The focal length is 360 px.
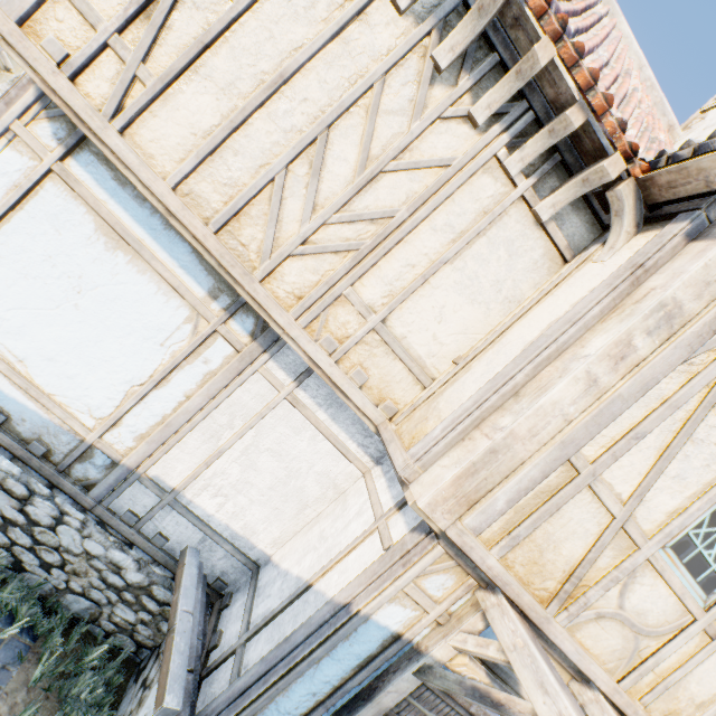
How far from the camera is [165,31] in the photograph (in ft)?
8.79

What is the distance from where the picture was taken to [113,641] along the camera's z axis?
404 cm

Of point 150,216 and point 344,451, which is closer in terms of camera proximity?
point 150,216

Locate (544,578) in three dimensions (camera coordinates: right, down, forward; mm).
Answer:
(1412, 1674, 2713)

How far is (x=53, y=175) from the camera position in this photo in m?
3.27

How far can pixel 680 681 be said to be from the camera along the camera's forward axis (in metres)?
3.14

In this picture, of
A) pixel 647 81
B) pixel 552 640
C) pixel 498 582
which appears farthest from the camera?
pixel 647 81

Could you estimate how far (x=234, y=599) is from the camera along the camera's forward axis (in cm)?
420

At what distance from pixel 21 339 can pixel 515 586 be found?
194 inches

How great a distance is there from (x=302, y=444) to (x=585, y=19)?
5.84m

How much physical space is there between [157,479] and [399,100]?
4458 millimetres

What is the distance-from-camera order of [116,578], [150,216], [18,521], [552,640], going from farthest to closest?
[116,578] → [18,521] → [150,216] → [552,640]

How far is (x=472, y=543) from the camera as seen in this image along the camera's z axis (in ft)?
8.21

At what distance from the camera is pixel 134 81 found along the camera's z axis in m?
2.72

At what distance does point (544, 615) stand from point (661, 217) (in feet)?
10.6

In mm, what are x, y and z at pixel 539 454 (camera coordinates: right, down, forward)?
(1244, 662, 2449)

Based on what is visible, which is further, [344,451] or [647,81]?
[647,81]

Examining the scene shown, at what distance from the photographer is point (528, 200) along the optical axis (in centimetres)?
324

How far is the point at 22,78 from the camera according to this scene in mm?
3096

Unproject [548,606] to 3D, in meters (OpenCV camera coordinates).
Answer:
(1.46, 1.91, 2.75)

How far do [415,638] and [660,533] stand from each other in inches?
81.9

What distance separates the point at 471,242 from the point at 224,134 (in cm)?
226

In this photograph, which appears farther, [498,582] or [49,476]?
[49,476]
